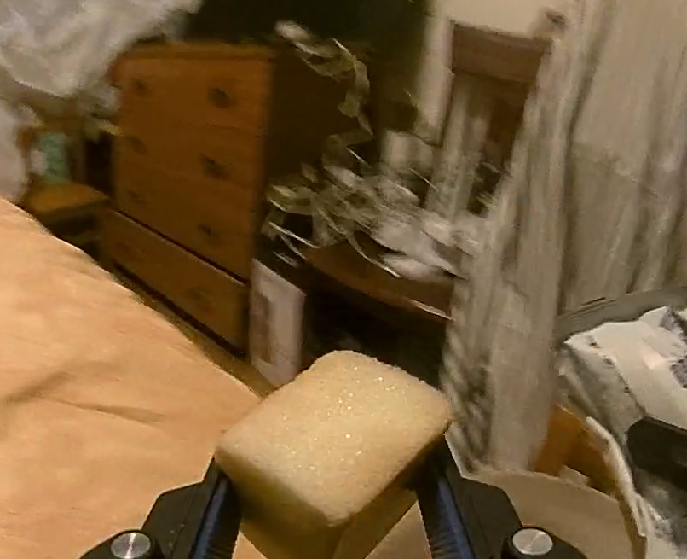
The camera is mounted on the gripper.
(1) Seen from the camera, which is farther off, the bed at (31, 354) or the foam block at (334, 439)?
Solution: bed
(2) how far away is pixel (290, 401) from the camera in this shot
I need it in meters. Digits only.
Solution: 0.094
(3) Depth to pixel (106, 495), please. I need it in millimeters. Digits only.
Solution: 301
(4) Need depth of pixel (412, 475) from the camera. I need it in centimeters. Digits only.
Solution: 9.8
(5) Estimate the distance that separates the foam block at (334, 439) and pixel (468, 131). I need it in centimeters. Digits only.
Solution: 125.5
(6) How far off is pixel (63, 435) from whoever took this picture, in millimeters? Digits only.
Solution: 341
